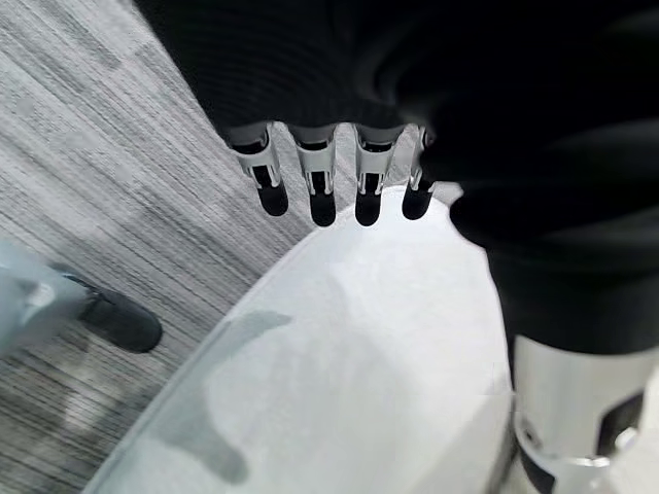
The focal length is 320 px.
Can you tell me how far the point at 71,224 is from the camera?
475 millimetres

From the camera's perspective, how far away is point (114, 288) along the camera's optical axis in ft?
1.611

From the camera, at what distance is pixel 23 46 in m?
0.462

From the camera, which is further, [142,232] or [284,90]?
[142,232]

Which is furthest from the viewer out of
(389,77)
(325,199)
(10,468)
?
(10,468)

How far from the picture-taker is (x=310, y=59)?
0.200 feet

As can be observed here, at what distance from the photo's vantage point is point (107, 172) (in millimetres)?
496

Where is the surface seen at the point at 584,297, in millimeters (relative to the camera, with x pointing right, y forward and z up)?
(45, 59, -6)

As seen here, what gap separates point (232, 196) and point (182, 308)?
0.206 meters

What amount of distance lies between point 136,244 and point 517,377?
0.558m

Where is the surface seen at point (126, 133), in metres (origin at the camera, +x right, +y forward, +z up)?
(-0.330, 0.507, 0.208)

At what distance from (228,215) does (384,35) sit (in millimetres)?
546

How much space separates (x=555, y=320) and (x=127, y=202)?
585 millimetres

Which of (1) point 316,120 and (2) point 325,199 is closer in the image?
(1) point 316,120

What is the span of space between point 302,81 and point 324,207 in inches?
4.74

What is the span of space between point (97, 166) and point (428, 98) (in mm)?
591

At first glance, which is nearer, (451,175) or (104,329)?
(451,175)

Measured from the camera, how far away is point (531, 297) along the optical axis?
6.5 centimetres

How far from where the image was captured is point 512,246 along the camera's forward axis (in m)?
0.060

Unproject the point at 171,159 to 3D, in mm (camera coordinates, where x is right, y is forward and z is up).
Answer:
(-270, 528, 174)

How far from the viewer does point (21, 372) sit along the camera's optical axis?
17.28 inches

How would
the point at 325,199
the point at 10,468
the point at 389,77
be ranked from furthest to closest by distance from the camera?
the point at 10,468 > the point at 325,199 > the point at 389,77

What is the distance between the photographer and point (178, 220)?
530mm
